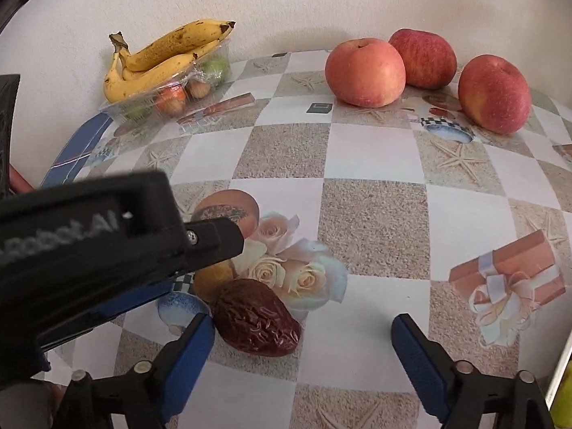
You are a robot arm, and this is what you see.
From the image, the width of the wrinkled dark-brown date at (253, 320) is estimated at 42 millimeters.
